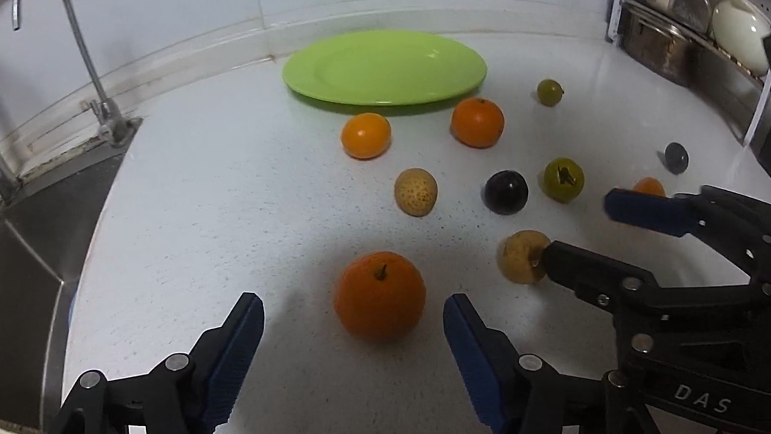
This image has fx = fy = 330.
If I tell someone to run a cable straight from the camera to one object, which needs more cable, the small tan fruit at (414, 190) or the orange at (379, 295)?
the small tan fruit
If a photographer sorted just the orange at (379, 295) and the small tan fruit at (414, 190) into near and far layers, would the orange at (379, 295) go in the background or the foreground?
the foreground
